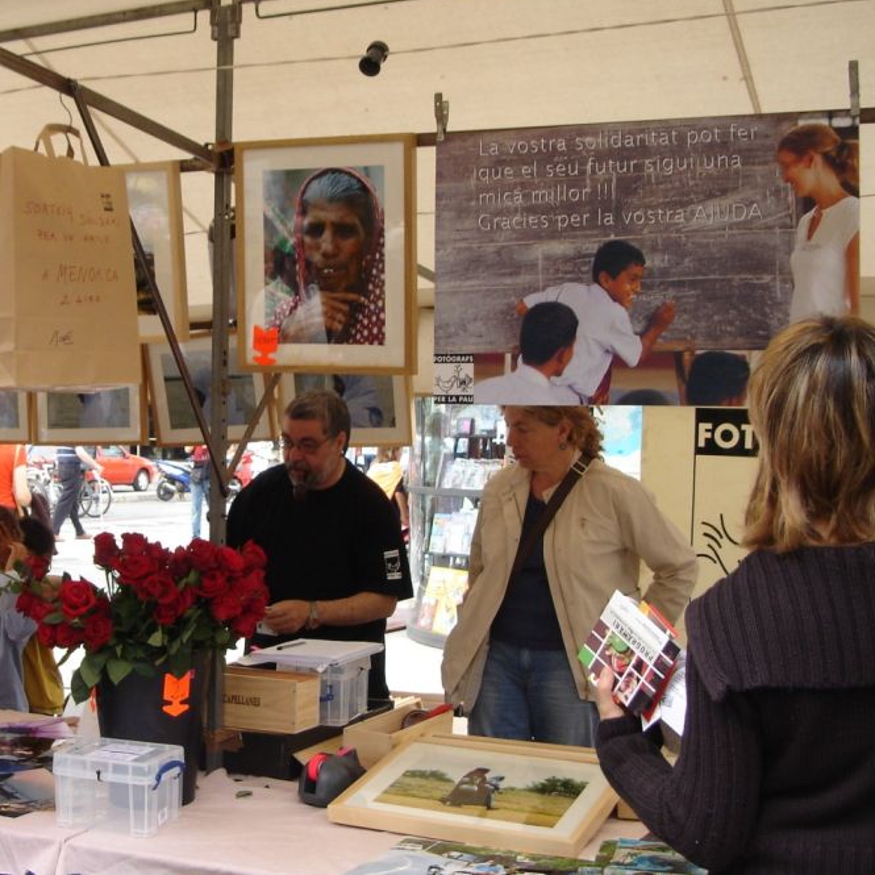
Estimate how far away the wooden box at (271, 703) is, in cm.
272.1
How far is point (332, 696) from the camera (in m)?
2.861
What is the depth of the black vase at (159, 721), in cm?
252.9
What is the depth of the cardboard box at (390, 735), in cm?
260.0
